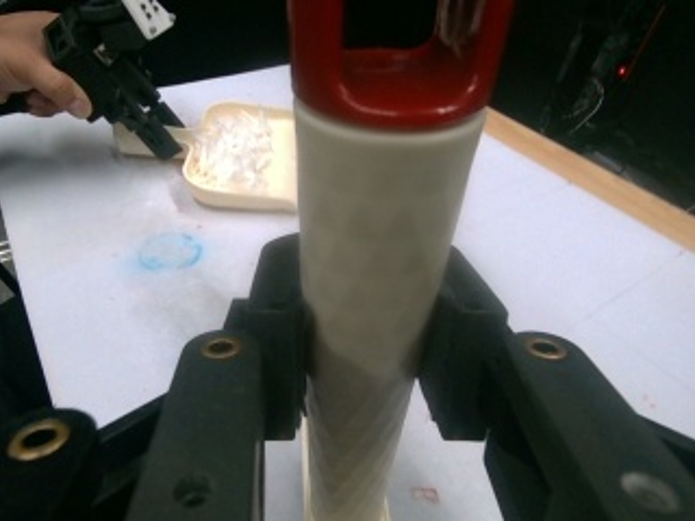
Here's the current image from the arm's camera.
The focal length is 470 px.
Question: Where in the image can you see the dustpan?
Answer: [237, 153]

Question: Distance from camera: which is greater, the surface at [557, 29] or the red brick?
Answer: This photo doesn't show any red brick.

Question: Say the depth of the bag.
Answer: I don't see any bag in this image.

